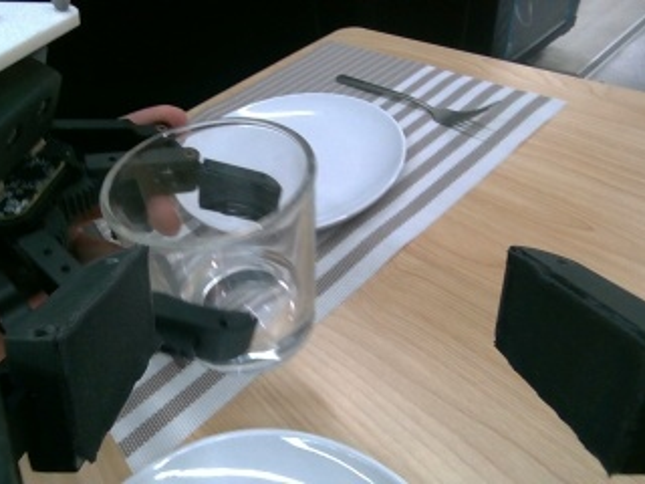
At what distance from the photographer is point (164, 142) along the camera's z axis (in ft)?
0.554

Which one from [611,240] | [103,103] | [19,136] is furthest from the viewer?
[103,103]

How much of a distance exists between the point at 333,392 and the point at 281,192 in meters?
0.123

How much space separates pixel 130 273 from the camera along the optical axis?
76 mm

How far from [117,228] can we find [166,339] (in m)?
0.041

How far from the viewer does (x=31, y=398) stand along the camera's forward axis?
58 mm

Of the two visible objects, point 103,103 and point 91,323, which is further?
point 103,103

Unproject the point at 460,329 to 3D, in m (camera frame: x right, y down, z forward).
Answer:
(0.080, 0.051, 0.264)

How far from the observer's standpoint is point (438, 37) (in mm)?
1405

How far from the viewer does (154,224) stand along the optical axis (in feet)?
0.572

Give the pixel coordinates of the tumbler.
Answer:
(210, 243)

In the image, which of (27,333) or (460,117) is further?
(460,117)

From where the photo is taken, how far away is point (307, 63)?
0.536 m

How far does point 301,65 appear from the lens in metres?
0.536

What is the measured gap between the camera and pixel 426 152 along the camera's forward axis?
38.4cm

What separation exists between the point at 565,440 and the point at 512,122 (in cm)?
27.5

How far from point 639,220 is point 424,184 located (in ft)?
0.467

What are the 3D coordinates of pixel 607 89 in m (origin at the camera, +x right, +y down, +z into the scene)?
(0.258, -0.139, 0.416)
